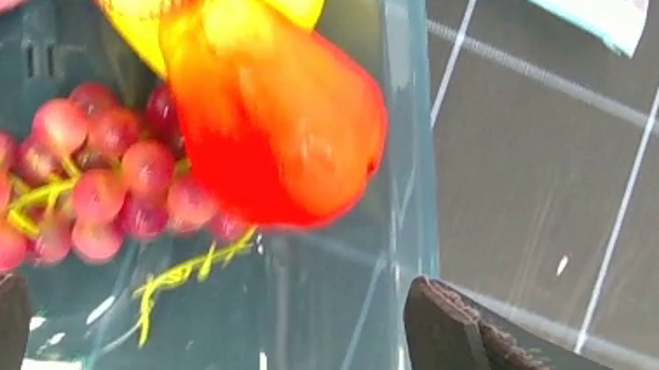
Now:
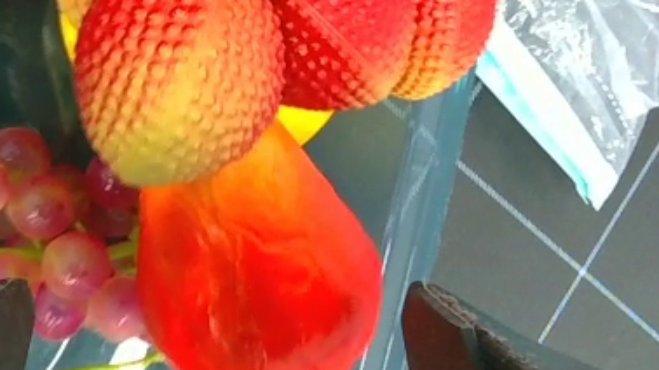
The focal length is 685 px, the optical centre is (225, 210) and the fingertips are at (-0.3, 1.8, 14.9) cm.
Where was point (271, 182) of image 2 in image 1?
[254, 25]
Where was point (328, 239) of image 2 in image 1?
[310, 68]
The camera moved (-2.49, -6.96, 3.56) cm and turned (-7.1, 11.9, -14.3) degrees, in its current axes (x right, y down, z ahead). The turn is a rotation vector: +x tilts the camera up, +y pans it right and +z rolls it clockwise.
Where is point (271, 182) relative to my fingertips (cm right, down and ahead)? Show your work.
Match in image 1: (254, 25)
Lens distortion: small
With the camera's turn undone = (254, 25) rotated by (7.1, -11.9, 14.3) degrees = (169, -75)
Parallax in y = -75 - 182 = -257 px
Pixels from centre = -75 - 210 = -285 px
Depth = (focal length × move down - pixels from centre × move ahead) / parallax = (685 × (-6.96) - (-285) × 3.56) / (-257) = (-4767.6 - (-1014.6)) / (-257) = -3753 / (-257) = 14.6 cm
Right of the camera = (x - centre x) × depth / focal length = (271 - 225) × 14.6 / 685 = 1.0 cm
Down from the camera = (y - centre y) × depth / focal length = (182 - 210) × 14.6 / 685 = -0.6 cm
From the fingertips = (right, down, depth) - fingertips = (1.0, -0.6, 14.6) - (-0.3, 1.8, 14.9) = (1.3, -2.4, -0.3) cm
Between the fingers? no
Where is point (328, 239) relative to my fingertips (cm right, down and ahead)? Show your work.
Match in image 1: (310, 68)
Lens distortion: small
With the camera's turn undone = (310, 68) rotated by (7.1, -11.9, 14.3) degrees = (213, -12)
Parallax in y = -12 - 239 = -251 px
Pixels from centre = -12 - 210 = -222 px
Depth = (focal length × move down - pixels from centre × move ahead) / parallax = (685 × (-6.96) - (-222) × 3.56) / (-251) = (-4767.6 - (-790.32)) / (-251) = -3977.28 / (-251) = 15.8 cm
Right of the camera = (x - centre x) × depth / focal length = (328 - 225) × 15.8 / 685 = 2.4 cm
Down from the camera = (y - centre y) × depth / focal length = (239 - 210) × 15.8 / 685 = 0.7 cm
From the fingertips = (right, down, depth) - fingertips = (2.4, 0.7, 15.8) - (-0.3, 1.8, 14.9) = (2.7, -1.1, 0.9) cm
Between the fingers? maybe
